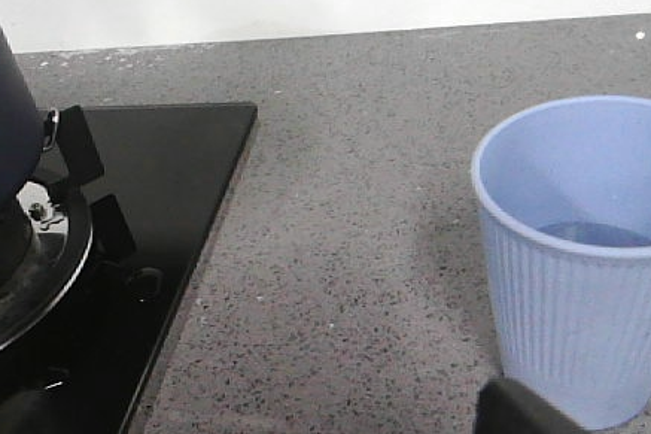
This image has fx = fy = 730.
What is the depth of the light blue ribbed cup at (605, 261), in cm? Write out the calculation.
Actual span ≈ 12.2 cm
Endpoints: (605, 96), (605, 427)
Span in pixels = 427 − 96 = 331 px
Depth = focal length × actual span / span in pixels = 730 × 12.2 / 331 = 26.9 cm
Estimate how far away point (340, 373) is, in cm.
32.6
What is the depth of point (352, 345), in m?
0.336
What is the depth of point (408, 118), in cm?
46.5
